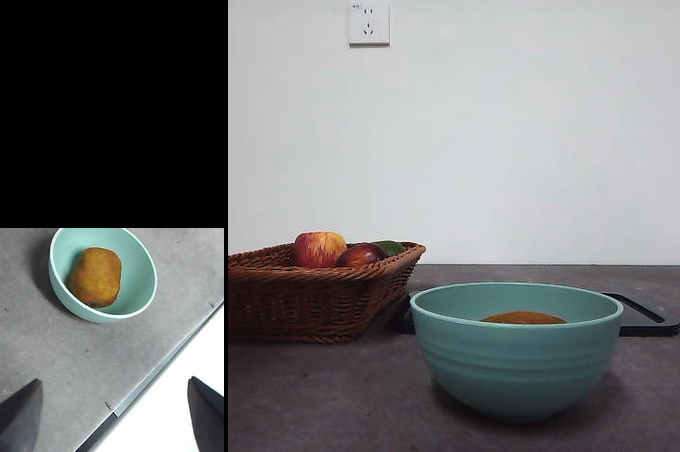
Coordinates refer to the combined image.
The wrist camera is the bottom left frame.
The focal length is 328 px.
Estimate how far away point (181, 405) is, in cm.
37.1
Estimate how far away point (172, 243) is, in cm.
48.7
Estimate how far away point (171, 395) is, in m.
0.371
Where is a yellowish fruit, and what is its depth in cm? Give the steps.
Location: (95, 276)
Edges: (71, 273), (120, 281)
Size in the image = sqrt((120 - 71)^2 + (281 - 273)^2) = 50 px
Physical size ≈ 5.3 cm
Depth = focal length * physical size / size in the image = 328 * 5.3 / 50 = 34.8 cm
